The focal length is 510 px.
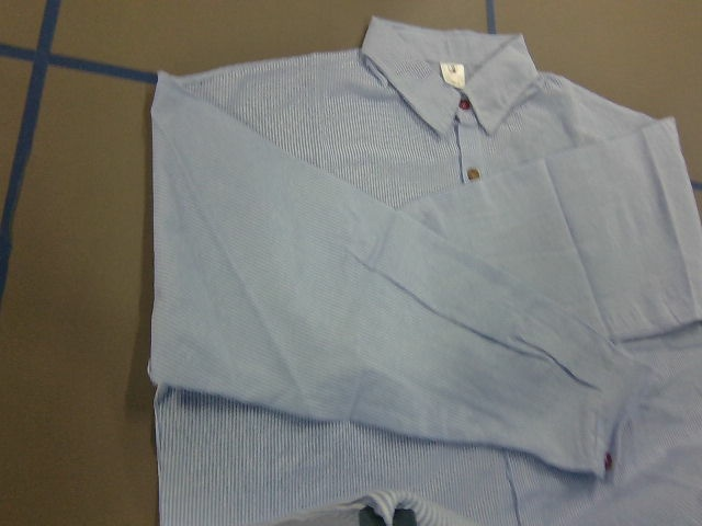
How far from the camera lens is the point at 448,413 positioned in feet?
1.358

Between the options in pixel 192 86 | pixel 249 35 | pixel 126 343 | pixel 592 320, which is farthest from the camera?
pixel 592 320

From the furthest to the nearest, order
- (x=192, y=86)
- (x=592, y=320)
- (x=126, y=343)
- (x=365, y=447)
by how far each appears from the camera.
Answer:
(x=592, y=320), (x=192, y=86), (x=365, y=447), (x=126, y=343)

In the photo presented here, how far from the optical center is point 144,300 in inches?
14.44

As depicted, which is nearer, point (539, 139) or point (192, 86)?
point (192, 86)

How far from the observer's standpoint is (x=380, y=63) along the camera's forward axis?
47.2cm

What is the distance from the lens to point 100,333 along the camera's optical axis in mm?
354

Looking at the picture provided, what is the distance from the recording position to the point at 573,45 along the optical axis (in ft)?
1.852

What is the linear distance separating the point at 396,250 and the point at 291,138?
0.130 m

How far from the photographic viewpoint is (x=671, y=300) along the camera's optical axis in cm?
51.8

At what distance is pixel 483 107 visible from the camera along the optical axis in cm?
49.3

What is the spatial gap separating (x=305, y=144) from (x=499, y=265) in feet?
0.666

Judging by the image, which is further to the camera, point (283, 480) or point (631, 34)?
point (631, 34)

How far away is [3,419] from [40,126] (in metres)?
0.207

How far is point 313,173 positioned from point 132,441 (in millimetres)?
243

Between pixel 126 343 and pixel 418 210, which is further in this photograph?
pixel 418 210

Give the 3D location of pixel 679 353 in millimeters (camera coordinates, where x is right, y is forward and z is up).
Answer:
(326, 505, -87)

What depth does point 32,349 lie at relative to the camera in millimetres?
339

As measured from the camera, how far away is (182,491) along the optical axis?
34.3 cm

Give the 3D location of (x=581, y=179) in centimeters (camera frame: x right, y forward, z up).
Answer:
(22.9, 50.6, 8.6)

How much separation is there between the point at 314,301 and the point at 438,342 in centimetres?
11.0

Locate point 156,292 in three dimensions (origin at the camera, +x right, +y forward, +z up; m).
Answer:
(-0.141, 0.370, -0.019)

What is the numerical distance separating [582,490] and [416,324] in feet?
0.670
